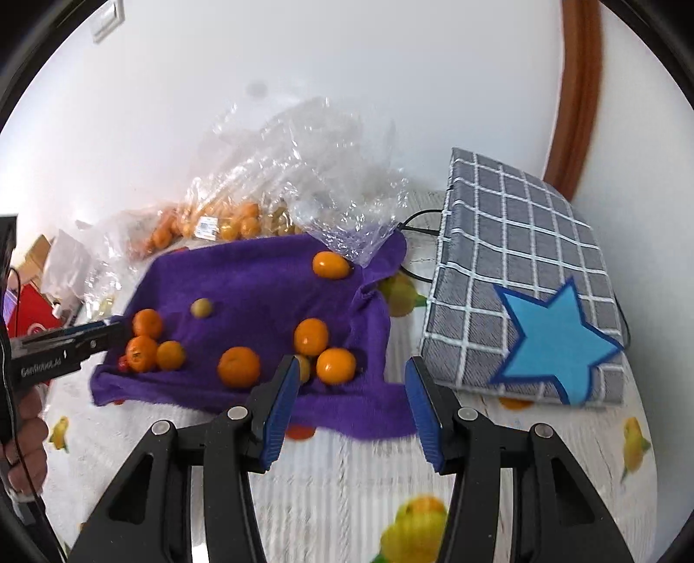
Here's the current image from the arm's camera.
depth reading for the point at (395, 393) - 18.2 cm.
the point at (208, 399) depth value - 19.1 cm.
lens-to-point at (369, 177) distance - 27.6 cm.
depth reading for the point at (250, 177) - 38.1 cm.
